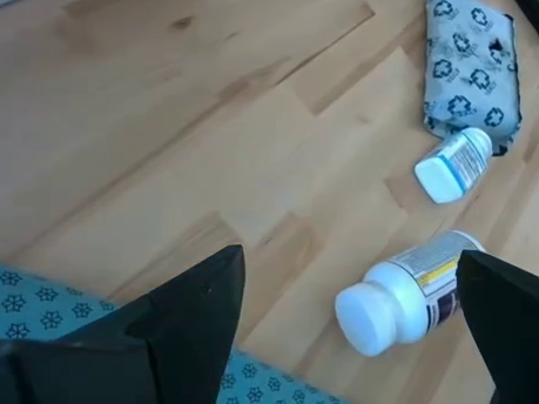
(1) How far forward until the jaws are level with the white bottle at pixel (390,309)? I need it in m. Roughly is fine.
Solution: Approximately 0.14 metres.
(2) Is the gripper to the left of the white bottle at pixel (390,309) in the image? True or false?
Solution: True.
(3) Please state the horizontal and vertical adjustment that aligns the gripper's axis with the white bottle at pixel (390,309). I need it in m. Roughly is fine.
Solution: Right by 0.04 metres, then down by 0.12 metres.
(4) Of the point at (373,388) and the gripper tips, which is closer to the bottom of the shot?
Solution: The point at (373,388).
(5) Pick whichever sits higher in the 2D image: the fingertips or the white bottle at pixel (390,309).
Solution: The fingertips.
